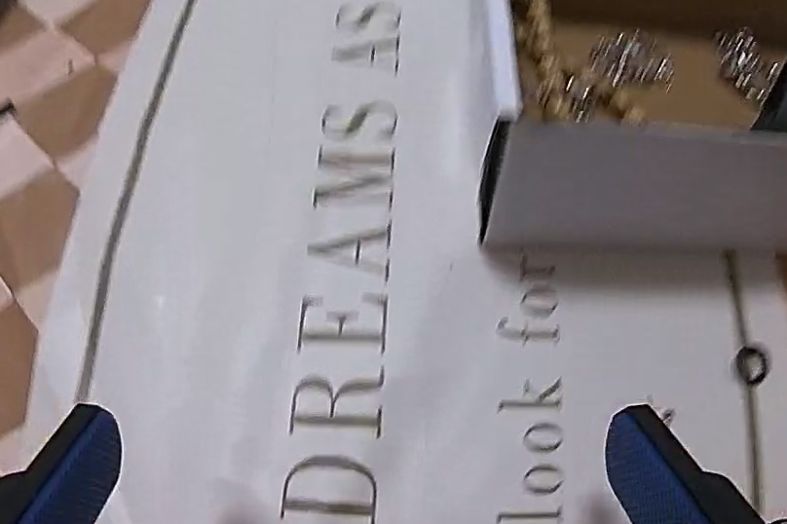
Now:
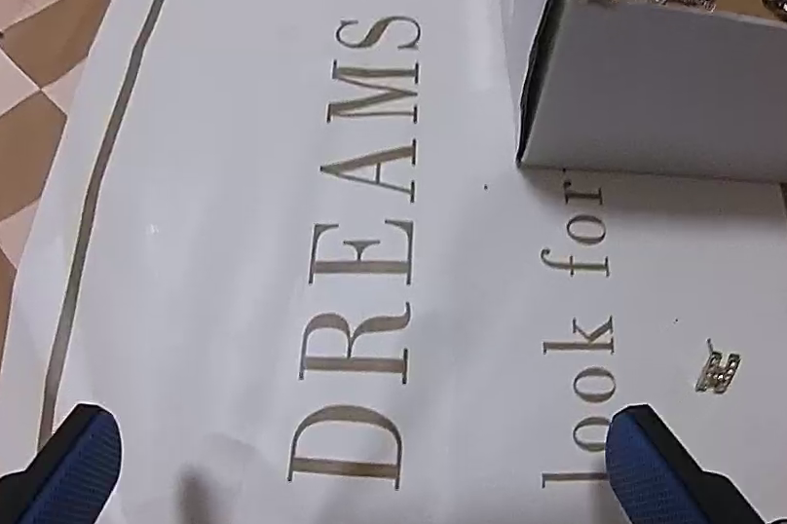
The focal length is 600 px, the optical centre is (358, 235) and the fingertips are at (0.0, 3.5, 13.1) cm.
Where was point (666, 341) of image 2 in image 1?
[609, 398]
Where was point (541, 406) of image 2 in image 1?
[496, 456]
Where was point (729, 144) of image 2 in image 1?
[671, 225]
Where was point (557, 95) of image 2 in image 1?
[509, 197]
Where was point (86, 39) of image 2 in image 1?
[95, 117]
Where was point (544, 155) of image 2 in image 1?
[503, 237]
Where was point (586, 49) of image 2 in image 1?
[533, 162]
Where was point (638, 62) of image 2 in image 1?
[580, 170]
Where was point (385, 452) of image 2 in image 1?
[363, 494]
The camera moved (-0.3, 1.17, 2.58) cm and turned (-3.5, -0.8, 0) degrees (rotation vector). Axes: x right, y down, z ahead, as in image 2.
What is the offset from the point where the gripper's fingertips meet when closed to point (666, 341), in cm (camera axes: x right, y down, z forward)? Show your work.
Match in image 1: (609, 398)
Lens distortion: too large to triangulate
Depth ≈ 14.2 cm
Right of the camera ≈ 8.2 cm
Down from the camera ≈ 2.8 cm
From the fingertips = (right, down, depth) - fingertips = (8.2, 2.8, 14.2) - (0.0, 3.5, 13.1) = (8.2, -0.7, 1.1) cm
Would closing now pinch that exact spot? no
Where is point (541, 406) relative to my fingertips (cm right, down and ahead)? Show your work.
Match in image 1: (496, 456)
Lens distortion: large, but it has little effect on this depth
Corrected for the turn = (496, 456) rotated by (3.5, 0.8, 0) degrees = (502, 416)
Shift in x = 502 - 541 = -39 px
Pixels from centre = 502 - 358 = 144 px
Depth = (focal length * move right - pixels from centre * move ahead) / shift = (600 * (-0.3) - 144 * 2.58) / (-39) = (-180 - 371.52) / (-39) = -551.52 / (-39) = 14.1 cm
Right of the camera ≈ 4.6 cm
Down from the camera ≈ 4.3 cm
From the fingertips = (right, down, depth) - fingertips = (4.6, 4.3, 14.1) - (0.0, 3.5, 13.1) = (4.6, 0.8, 1.0) cm
Would closing now pinch that exact spot? maybe
